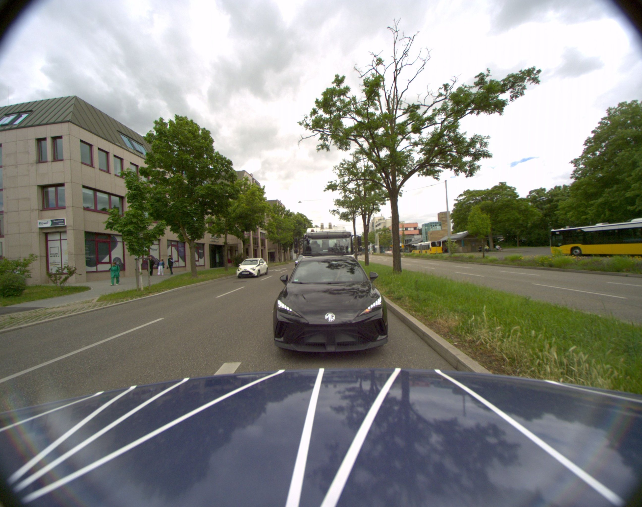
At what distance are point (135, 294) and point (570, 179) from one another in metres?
40.5

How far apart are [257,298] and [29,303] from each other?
10.5 meters

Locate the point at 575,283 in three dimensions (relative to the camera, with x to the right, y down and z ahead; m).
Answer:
(11.31, 1.22, 10.06)

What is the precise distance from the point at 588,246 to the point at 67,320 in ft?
116

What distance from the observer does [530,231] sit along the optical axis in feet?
200

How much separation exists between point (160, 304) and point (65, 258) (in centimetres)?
1408

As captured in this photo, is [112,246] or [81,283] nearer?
[81,283]

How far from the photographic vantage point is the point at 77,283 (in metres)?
15.4

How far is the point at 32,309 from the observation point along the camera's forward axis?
357 inches

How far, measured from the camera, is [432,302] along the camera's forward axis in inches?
224

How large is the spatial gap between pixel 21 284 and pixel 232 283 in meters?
9.78

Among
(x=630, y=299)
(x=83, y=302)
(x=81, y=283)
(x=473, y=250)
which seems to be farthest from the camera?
(x=473, y=250)

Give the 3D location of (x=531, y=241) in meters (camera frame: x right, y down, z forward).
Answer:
(55.70, -3.97, 60.14)

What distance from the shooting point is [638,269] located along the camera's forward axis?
10.9 meters

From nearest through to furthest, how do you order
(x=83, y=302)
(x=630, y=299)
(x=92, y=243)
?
(x=630, y=299)
(x=83, y=302)
(x=92, y=243)

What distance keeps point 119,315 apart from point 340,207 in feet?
52.7

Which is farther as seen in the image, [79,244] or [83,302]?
[79,244]

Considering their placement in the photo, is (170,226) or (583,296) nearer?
(583,296)

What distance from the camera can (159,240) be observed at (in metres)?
11.6

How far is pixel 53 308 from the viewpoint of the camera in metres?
9.24

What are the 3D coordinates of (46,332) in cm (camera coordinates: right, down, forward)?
(-693, 191, 566)

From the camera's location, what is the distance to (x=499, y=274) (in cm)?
1438

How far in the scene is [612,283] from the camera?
386 inches
